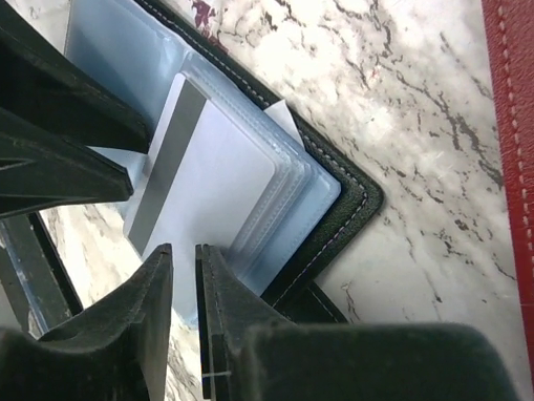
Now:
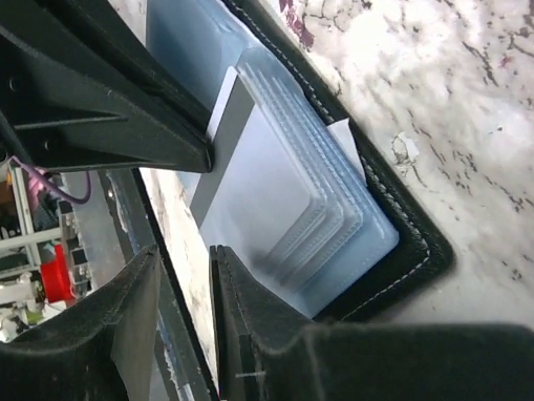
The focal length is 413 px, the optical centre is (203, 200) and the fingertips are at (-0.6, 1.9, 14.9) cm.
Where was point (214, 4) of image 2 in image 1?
[148, 17]
